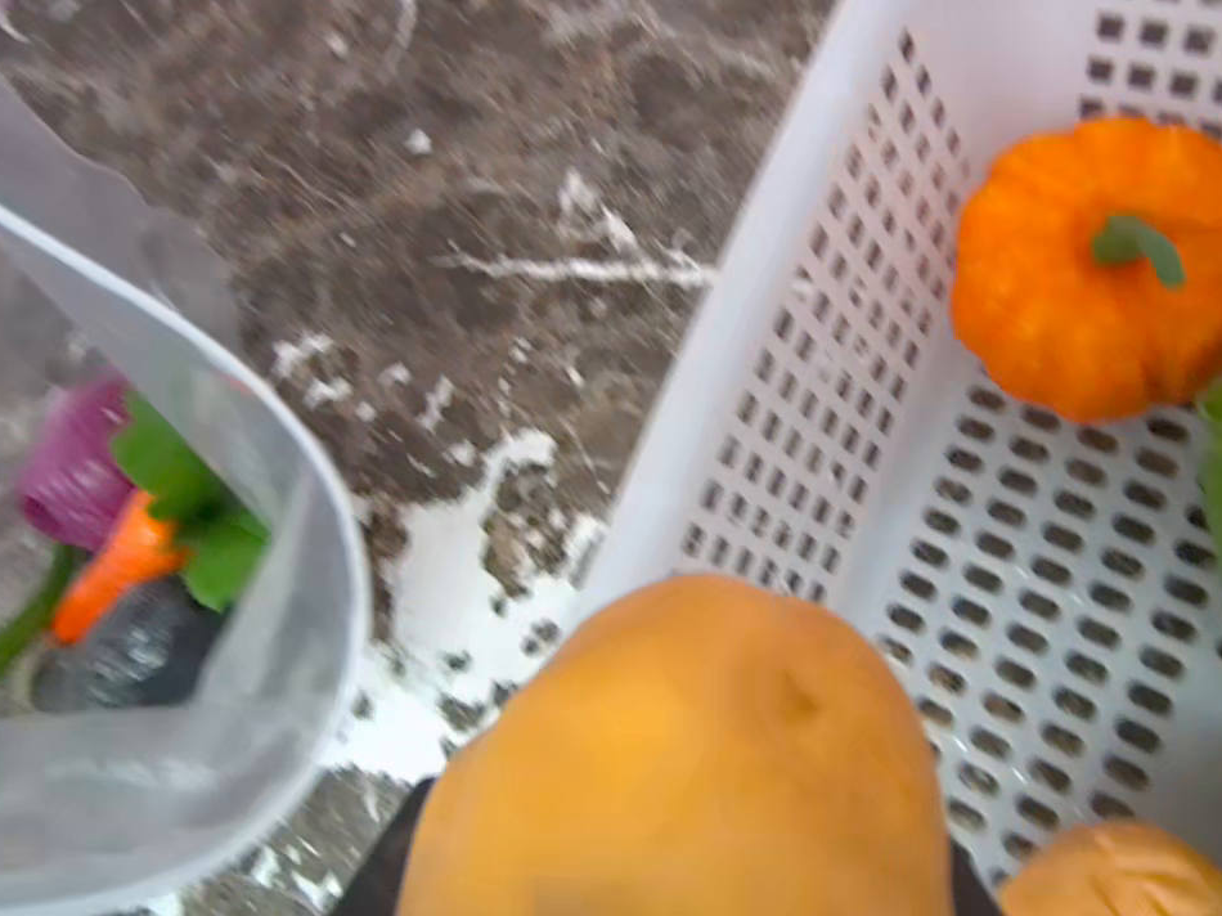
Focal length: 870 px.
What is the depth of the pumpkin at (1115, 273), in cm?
21.0
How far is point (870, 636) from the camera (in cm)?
26.0
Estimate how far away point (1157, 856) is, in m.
0.185
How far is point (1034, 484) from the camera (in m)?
0.259
